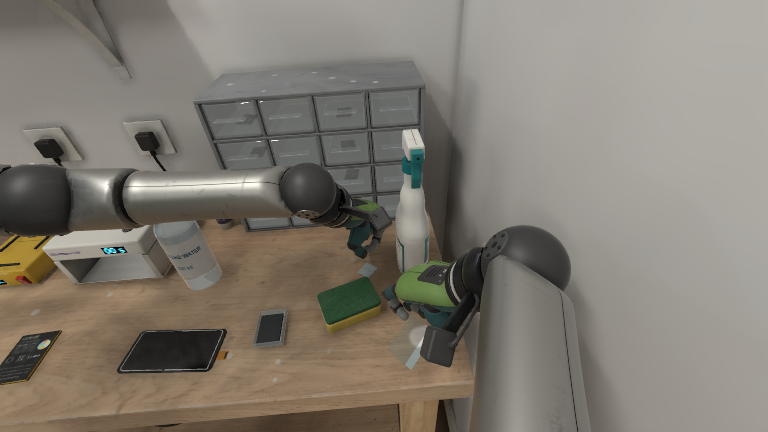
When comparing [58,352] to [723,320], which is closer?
[723,320]

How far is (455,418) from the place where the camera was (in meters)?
1.060

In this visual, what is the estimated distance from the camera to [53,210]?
39.2 cm

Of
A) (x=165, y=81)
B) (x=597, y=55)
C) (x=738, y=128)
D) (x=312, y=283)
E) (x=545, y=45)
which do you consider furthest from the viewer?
(x=165, y=81)

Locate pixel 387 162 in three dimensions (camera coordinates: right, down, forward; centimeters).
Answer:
(0.7, -10.7, 66.0)

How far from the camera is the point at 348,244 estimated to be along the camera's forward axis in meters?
0.558

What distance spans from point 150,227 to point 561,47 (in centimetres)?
70.5

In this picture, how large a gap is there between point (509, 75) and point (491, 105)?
7.9cm

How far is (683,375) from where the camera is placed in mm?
227

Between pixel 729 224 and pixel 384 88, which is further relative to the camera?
pixel 384 88

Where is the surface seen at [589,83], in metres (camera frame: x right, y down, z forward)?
(0.186, -0.120, 0.299)

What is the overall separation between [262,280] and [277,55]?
18.02 inches

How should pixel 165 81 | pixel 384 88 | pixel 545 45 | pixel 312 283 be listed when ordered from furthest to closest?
pixel 165 81 > pixel 312 283 > pixel 384 88 > pixel 545 45

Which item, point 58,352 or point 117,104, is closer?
point 58,352

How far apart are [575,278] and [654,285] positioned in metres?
0.100

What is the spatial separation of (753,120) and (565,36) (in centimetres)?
20.2

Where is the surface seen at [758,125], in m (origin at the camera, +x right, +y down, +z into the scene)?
(0.195, -0.047, 0.171)

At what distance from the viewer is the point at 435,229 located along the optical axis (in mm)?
1007

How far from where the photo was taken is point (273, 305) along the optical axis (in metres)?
0.586

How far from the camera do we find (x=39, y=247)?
67.2cm

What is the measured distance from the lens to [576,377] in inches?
7.64

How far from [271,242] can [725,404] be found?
688mm

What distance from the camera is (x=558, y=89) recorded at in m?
0.348
